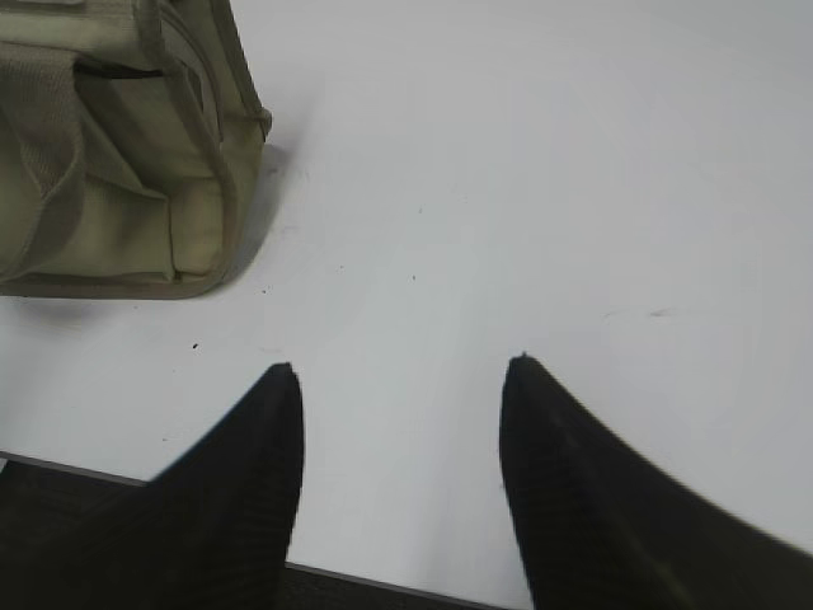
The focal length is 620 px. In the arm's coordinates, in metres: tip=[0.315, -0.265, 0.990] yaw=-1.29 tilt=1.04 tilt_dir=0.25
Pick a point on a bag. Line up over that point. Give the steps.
Bag: pixel (114, 165)
Where the gripper would land: (374, 599)
Offset right in the image ≈ -0.146 m
Offset up in the image ≈ 0.204 m
Image right, in the arm's axes = (cos(yaw), sin(yaw)) = (cos(-1.29), sin(-1.29)) = (0.277, -0.961)
Image up, in the arm's axes = (-sin(yaw), cos(yaw)) = (0.961, 0.277)
Move = offset right × image right + offset up × image up = -0.146 × (0.277, -0.961) + 0.204 × (0.961, 0.277) = (0.156, 0.197) m
Goal = tip + move = (0.315, -0.265) + (0.156, 0.197) = (0.471, -0.068) m
Length of the move = √(0.156² + 0.197²) = 0.251 m
Lined up already (within 0.02 m)? 0.251 ≥ 0.02, so no
